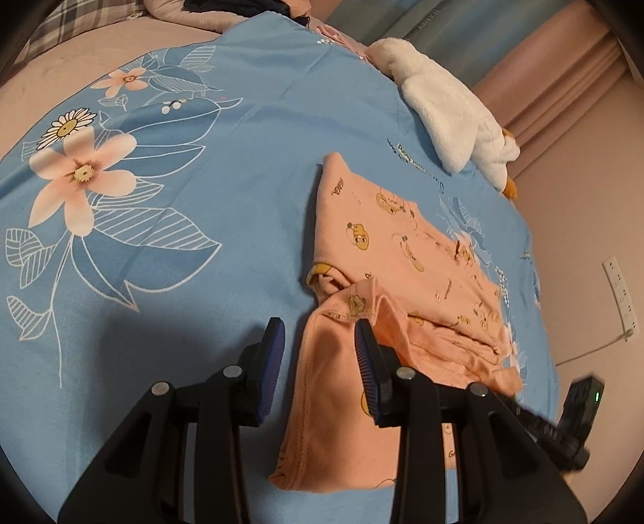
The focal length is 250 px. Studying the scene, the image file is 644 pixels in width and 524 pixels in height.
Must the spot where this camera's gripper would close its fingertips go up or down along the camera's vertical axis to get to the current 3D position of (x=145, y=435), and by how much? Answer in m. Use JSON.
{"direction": "down", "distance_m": 0.017}

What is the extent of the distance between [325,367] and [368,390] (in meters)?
0.057

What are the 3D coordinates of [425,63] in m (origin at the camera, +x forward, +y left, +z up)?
(0.449, -0.271, 0.529)

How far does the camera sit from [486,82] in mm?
854

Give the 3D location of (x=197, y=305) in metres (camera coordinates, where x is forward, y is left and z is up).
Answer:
(0.126, 0.071, -0.024)

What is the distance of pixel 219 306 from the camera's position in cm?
13.4

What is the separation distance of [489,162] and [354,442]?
0.765m

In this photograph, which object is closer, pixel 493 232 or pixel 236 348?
pixel 236 348

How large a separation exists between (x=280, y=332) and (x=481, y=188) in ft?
2.267

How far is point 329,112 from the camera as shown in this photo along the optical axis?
32.7cm

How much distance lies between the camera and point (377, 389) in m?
0.073

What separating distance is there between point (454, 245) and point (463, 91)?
0.465m

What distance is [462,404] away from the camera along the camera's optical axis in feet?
0.212

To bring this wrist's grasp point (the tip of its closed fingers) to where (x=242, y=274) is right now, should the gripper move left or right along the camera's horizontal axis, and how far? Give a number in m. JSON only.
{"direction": "left", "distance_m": 0.051}

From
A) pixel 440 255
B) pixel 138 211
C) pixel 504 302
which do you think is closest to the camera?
pixel 138 211

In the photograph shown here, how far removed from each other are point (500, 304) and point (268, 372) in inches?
17.90

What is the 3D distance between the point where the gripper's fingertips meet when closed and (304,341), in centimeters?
2.0

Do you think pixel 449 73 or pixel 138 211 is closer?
pixel 138 211

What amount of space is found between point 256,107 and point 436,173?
0.426m

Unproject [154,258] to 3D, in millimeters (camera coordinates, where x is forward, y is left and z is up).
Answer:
(122, 100, 3)

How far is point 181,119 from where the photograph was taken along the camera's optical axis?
169 mm

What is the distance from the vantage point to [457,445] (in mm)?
55

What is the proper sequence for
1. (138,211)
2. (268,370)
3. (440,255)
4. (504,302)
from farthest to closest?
(504,302), (440,255), (138,211), (268,370)

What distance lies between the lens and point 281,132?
24.4 cm

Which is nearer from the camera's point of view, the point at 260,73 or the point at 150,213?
the point at 150,213

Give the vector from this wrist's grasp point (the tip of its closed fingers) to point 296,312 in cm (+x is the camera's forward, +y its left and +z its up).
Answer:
(2.8, 1.7, 0.3)

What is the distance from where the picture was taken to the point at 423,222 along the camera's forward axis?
1.069 ft
